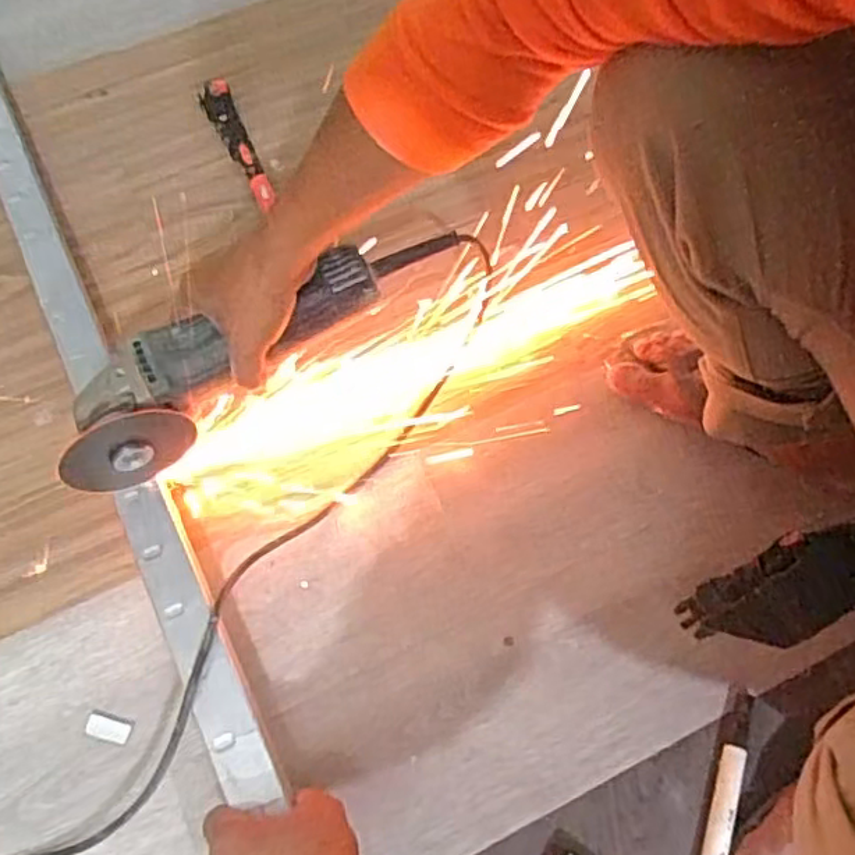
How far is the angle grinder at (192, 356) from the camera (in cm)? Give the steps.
Edges: (108, 493), (445, 234)
True size ≈ 32.5 cm
Size in the image = √((445 - 108)² + (493 - 234)²) = 425 px
Focal length ≈ 790 px
Depth = focal length × true size / size in the image = 790 × 32.5 / 425 = 60.4 cm
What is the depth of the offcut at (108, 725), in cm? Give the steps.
Edges: (86, 721), (130, 735)
True size ≈ 3.6 cm
Size in the image = √((130 - 86)² + (735 - 721)²) = 46 px
Depth = focal length × true size / size in the image = 790 × 3.6 / 46 = 61.8 cm
